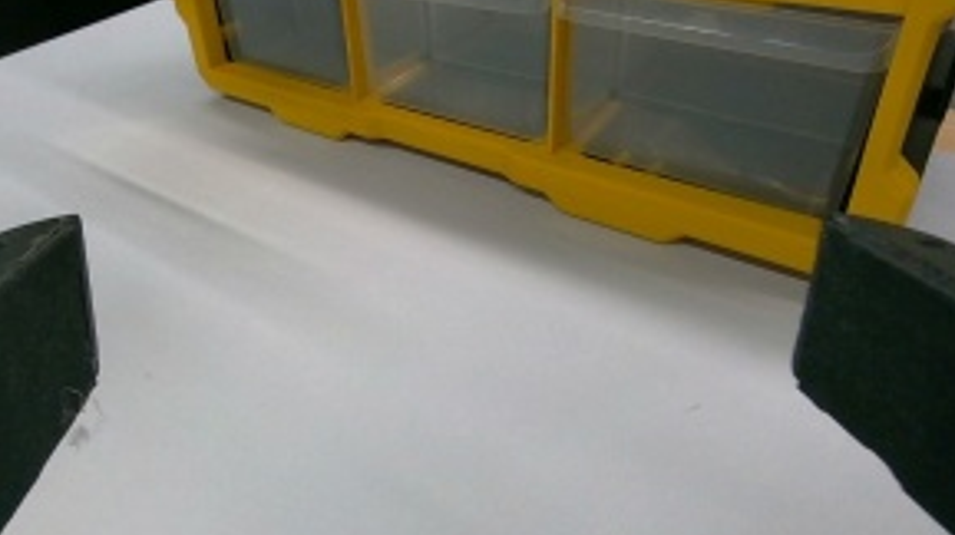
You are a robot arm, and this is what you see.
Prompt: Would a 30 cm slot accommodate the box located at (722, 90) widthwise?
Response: yes

